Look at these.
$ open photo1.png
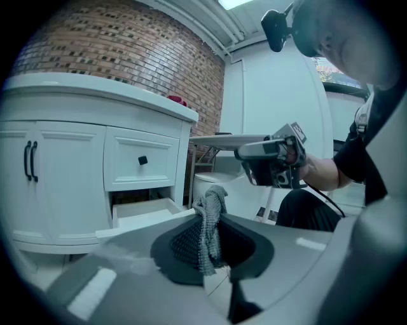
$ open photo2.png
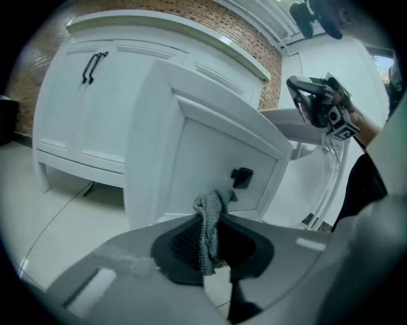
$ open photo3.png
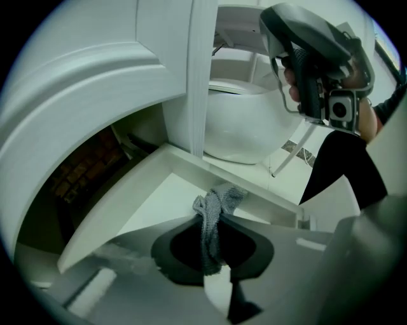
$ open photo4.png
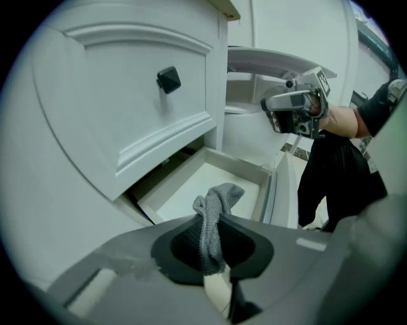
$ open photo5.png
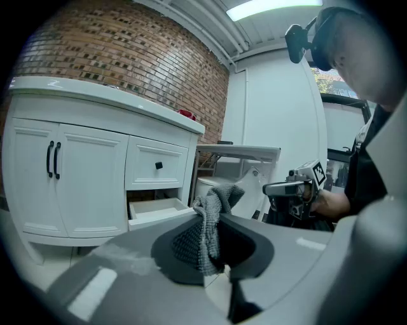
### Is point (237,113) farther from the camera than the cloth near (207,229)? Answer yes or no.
Yes.

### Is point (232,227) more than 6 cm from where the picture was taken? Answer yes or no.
Yes.

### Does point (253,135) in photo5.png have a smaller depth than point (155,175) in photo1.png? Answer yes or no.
No.

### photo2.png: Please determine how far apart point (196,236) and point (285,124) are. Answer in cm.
Approx. 83.9 cm.

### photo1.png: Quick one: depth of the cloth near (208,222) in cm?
Approx. 9.0 cm.

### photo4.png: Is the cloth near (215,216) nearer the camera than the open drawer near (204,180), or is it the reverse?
The cloth.

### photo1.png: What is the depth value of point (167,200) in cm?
Approx. 43.2 cm.

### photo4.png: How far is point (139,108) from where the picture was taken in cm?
Approx. 9.6 cm.

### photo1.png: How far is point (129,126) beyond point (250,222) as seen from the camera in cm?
Approx. 19.9 cm.

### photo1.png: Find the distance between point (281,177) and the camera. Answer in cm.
Approx. 16.4 cm.

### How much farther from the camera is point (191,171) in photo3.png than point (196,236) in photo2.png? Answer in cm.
7.2 cm.

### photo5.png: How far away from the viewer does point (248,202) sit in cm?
Approx. 67.3 cm.

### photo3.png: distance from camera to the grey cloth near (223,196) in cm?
Approx. 10.7 cm.

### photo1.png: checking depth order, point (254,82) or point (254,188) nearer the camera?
Point (254,188).

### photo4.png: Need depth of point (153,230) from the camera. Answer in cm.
Approx. 6.2 cm.

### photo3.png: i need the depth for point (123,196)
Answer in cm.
Approx. 10.1 cm.

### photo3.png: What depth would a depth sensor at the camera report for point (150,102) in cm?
Approx. 6.4 cm.

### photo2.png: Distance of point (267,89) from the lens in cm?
Approx. 88.0 cm.

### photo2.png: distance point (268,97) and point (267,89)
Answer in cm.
Approx. 11.7 cm.

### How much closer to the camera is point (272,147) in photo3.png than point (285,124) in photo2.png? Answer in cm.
7.6 cm.

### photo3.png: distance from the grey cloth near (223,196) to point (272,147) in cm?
Approx. 52.9 cm.

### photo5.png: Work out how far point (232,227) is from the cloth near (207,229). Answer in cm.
Approx. 2.8 cm.

